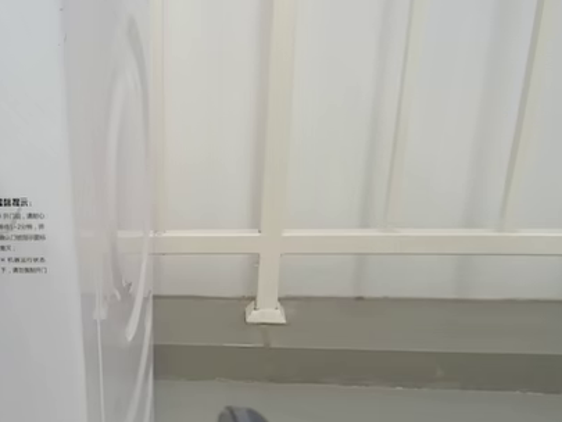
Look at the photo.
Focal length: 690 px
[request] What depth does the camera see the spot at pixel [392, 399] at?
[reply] Approximately 1292 mm.
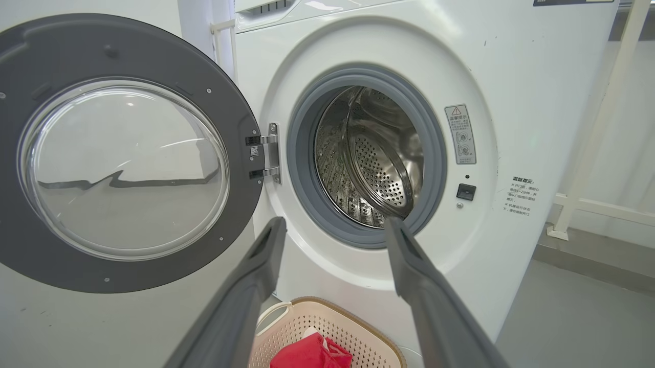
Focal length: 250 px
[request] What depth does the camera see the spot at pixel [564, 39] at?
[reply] Approximately 245 mm.
